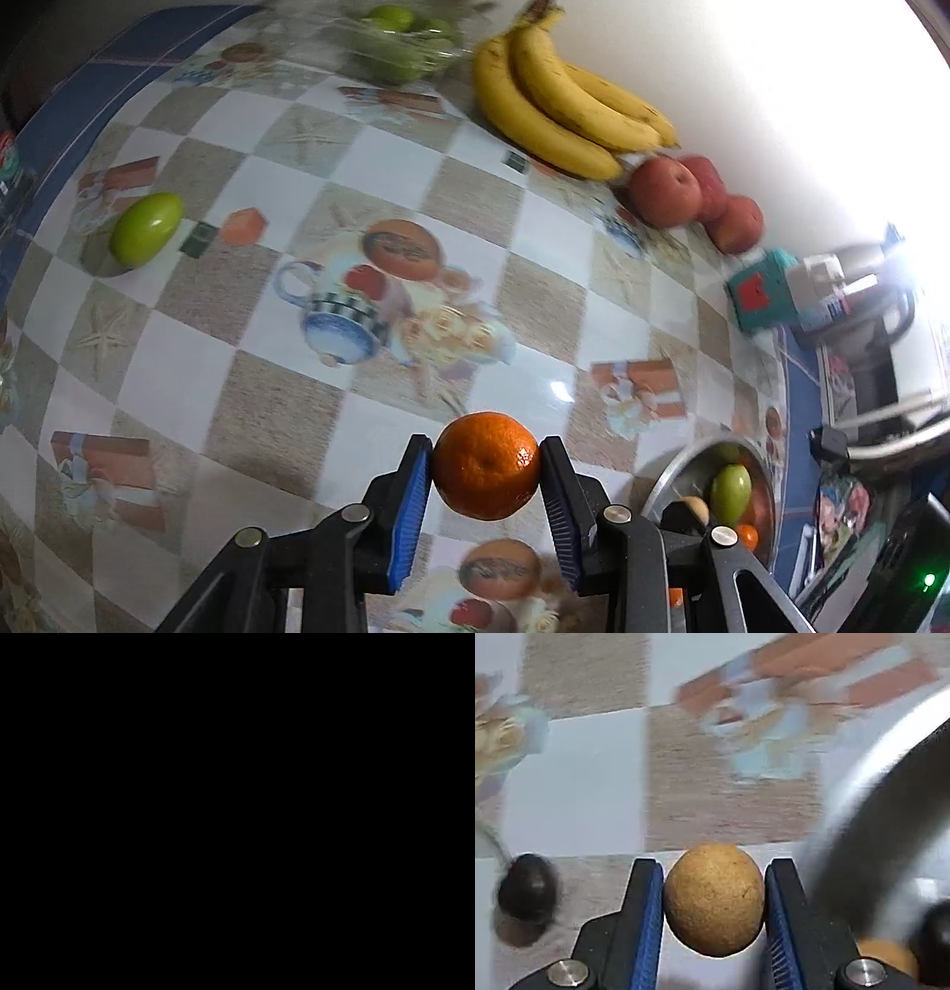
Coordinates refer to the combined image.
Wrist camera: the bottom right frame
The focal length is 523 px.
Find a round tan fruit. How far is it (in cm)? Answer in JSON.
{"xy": [715, 899], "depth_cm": 11.3}
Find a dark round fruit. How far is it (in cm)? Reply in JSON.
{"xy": [527, 886], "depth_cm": 17.8}
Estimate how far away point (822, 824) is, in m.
0.150
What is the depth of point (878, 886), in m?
0.162
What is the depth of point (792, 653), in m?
0.213
